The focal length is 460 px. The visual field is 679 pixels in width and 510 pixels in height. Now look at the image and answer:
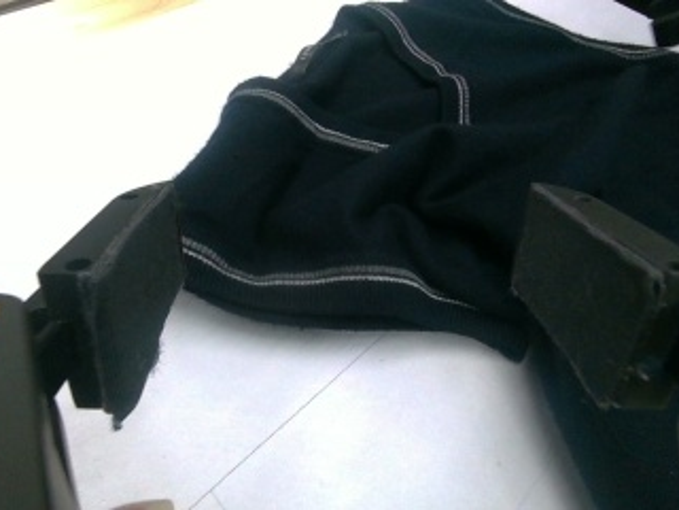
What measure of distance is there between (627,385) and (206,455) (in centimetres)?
16.0

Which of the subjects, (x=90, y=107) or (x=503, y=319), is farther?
(x=90, y=107)

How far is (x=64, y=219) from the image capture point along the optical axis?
0.783 ft

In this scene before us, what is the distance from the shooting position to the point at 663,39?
0.354 meters

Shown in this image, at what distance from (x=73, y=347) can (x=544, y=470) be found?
0.679 feet

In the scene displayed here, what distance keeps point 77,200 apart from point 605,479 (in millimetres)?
291

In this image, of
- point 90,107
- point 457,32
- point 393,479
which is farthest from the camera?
point 457,32

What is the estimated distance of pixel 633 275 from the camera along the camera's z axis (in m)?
0.078

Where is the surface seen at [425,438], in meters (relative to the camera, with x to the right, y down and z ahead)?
(0.038, 0.082, 0.207)

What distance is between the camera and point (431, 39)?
0.341 metres

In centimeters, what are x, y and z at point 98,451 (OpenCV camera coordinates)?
(-9.8, 7.9, 18.0)

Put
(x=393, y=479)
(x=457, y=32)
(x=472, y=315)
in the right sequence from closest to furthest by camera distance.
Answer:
(x=393, y=479) < (x=472, y=315) < (x=457, y=32)

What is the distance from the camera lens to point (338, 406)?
20.8 centimetres

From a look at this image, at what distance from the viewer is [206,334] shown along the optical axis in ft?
0.709

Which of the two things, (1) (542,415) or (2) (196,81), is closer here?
(1) (542,415)

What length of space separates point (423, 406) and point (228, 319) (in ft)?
0.332

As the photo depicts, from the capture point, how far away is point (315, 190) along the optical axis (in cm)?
25.8

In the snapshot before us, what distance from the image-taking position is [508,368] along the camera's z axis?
23.4 cm

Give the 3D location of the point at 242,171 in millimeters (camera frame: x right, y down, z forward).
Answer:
(-52, -45, 242)

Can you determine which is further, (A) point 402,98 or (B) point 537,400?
(A) point 402,98

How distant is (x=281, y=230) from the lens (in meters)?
0.237

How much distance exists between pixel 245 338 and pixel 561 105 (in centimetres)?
26.8

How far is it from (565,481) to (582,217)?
167 millimetres
